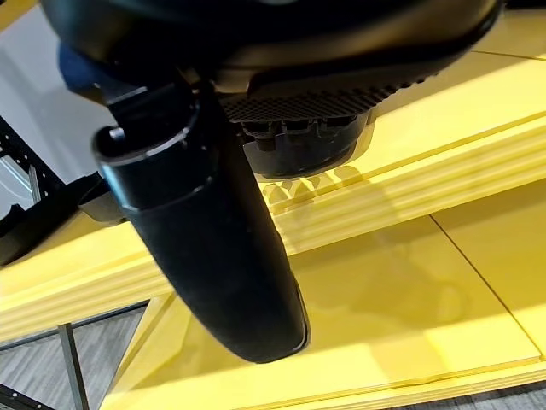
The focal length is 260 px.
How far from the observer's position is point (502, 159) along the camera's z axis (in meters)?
0.171

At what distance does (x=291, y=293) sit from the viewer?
0.078 m

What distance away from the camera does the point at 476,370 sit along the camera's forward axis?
0.384 metres

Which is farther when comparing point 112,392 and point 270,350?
point 112,392

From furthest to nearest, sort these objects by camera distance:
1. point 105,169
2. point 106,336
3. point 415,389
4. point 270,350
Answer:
point 106,336
point 415,389
point 270,350
point 105,169

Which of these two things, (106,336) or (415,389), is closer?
(415,389)

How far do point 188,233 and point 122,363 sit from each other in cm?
85.8

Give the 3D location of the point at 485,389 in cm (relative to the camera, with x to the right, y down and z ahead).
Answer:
(30.6, 25.8, 36.7)

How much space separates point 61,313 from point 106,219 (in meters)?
0.116

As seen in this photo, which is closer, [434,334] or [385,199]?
[385,199]

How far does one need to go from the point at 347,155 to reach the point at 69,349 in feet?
2.377

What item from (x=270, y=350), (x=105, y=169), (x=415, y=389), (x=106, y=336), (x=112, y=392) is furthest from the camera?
(x=106, y=336)

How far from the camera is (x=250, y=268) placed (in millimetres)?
64

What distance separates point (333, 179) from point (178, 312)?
28.74 inches

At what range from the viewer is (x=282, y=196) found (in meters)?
0.212

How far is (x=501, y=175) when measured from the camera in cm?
17.5

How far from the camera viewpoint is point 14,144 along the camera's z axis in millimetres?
599

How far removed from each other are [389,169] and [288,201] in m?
0.078

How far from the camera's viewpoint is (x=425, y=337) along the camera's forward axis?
444mm

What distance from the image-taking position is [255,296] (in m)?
0.067

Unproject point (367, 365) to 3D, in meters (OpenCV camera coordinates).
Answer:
(0.164, 0.267, 0.449)

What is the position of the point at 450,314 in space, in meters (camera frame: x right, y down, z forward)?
(0.311, 0.182, 0.454)

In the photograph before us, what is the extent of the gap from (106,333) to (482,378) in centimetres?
127.7
